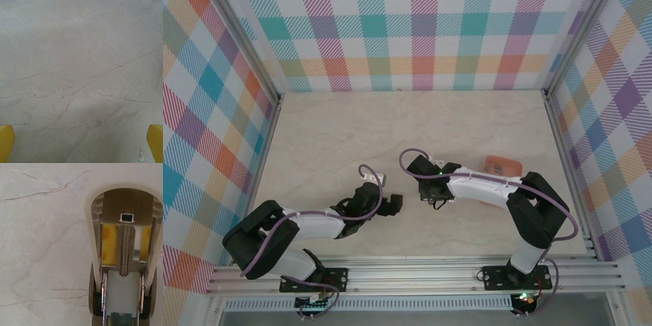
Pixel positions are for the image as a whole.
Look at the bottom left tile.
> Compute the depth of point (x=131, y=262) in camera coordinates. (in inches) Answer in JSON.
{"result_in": 3.4}
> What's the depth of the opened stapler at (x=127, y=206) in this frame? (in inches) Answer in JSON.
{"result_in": 2.6}
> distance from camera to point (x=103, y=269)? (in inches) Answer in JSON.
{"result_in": 3.6}
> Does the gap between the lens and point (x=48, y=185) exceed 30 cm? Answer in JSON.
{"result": false}
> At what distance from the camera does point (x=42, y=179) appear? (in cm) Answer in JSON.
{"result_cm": 13.3}
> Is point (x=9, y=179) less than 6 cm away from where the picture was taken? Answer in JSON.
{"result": false}
